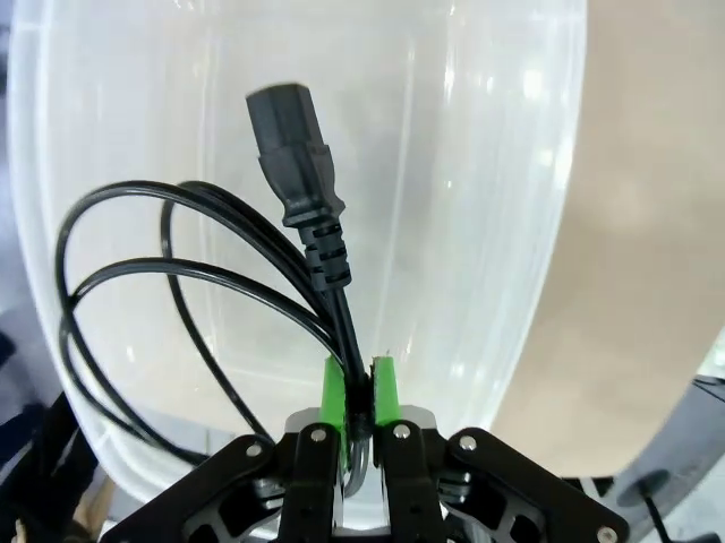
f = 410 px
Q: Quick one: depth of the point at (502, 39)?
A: 197 mm
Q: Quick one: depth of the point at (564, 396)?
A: 314 mm
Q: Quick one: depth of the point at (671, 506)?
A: 1894 mm
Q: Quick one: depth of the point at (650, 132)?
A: 213 mm
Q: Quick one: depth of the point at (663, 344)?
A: 289 mm
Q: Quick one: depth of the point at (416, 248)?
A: 256 mm
